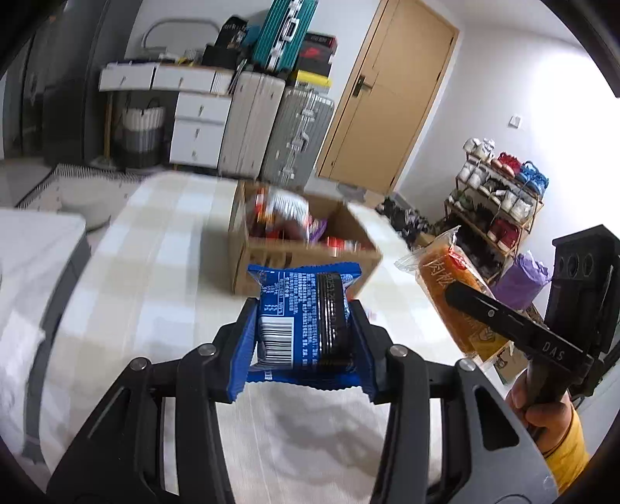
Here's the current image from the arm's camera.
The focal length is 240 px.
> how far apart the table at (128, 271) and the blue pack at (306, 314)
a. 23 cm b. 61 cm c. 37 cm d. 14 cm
c.
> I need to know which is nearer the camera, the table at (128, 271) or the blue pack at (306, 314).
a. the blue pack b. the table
a.
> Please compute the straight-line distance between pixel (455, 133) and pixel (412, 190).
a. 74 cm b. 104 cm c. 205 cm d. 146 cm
b.
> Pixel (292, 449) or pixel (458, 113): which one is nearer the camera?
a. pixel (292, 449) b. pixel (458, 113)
a.
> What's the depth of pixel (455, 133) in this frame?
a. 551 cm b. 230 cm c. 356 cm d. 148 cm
b.
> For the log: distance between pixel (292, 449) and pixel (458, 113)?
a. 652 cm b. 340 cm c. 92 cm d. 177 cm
b.
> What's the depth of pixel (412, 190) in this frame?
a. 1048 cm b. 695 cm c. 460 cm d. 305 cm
d.
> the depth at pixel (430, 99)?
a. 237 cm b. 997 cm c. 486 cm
a.
